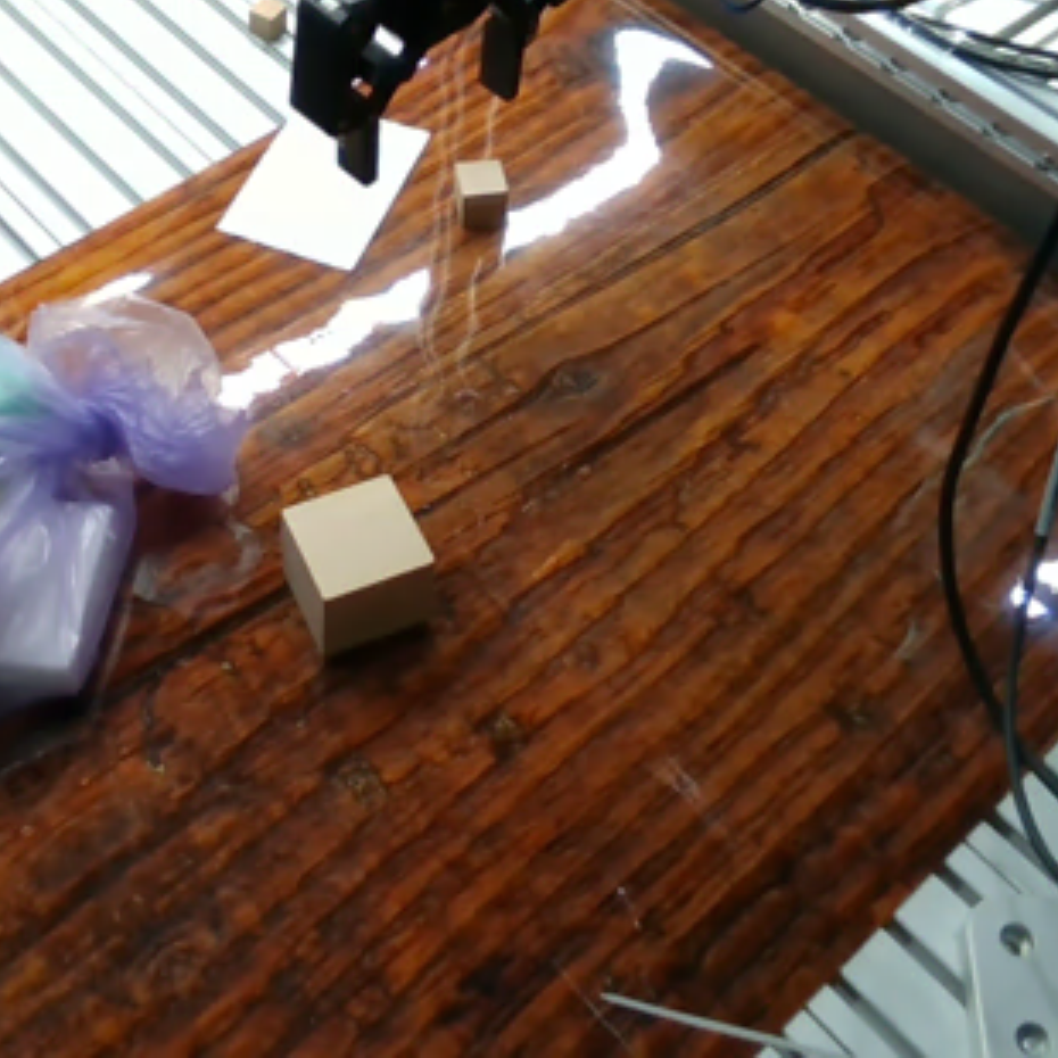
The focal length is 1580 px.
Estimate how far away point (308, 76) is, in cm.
67.1
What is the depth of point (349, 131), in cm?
69.1
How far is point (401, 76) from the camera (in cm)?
67.4
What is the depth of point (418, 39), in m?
0.67
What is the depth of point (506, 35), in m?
0.73
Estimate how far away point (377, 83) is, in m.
0.67
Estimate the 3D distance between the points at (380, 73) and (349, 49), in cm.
3.0
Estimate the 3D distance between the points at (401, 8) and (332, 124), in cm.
5.5
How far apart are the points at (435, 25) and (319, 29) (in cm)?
5.4
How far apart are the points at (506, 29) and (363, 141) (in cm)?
9.4
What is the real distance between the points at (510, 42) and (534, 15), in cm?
2.0
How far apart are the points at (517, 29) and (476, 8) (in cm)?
4.4
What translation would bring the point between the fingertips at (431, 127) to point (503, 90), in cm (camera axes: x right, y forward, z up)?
3.5, 1.5, 2.1
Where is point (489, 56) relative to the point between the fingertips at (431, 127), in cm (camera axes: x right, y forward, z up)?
2.8, 0.9, 3.6
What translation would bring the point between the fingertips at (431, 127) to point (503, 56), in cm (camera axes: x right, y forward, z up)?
3.4, 0.1, 3.4
